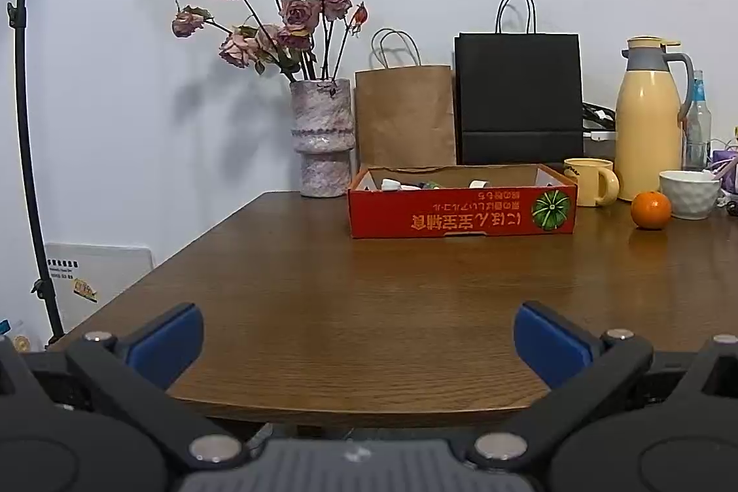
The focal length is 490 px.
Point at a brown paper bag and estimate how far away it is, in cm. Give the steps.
Location: (404, 116)
Opposite edges: (355, 100), (452, 97)
Span in the image = √((452 - 355)² + (100 - 97)²) = 97 px
Actual span ≈ 21.0 cm
Distance from the camera = focal length · actual span / span in the image = 490 · 21.0 / 97 = 106.1 cm
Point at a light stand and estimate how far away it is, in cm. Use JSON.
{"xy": [21, 65], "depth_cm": 80.4}
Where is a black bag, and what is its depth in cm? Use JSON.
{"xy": [519, 97], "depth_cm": 93.6}
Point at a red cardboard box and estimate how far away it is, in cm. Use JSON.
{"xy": [463, 203], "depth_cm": 67.3}
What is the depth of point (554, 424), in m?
0.064
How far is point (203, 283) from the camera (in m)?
0.546
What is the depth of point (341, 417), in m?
0.304
